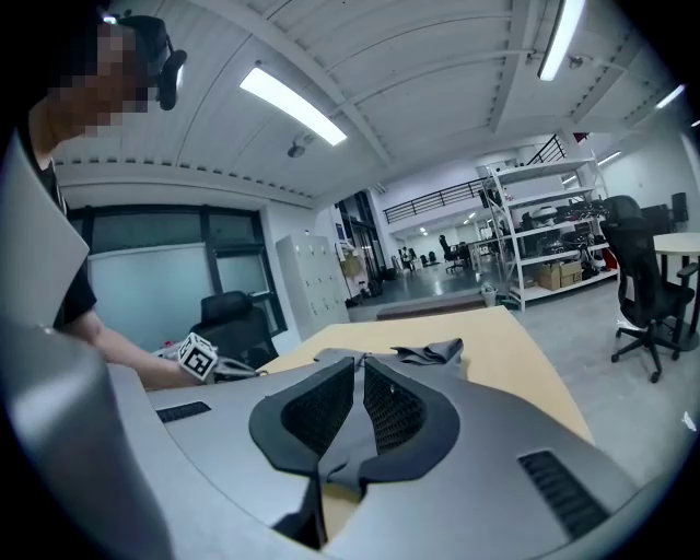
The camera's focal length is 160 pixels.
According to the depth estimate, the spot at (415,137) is 202cm from the camera.
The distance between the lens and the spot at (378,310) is 311cm.
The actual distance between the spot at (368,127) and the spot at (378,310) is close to 286cm.
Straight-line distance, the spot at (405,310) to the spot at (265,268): 247cm.
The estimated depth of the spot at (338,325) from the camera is 105cm.
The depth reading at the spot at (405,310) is 270cm.
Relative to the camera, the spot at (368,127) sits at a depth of 154cm.
